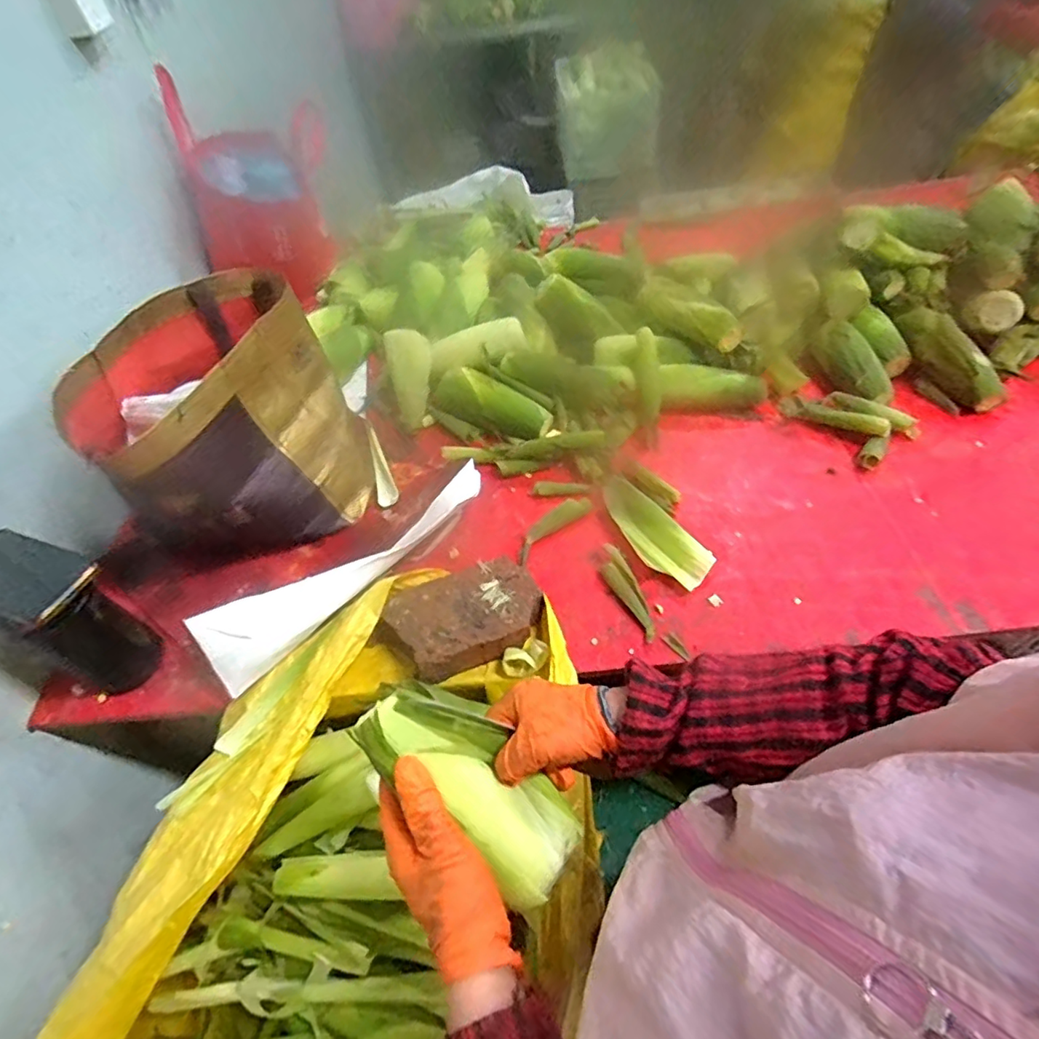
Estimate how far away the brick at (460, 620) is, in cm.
66.9
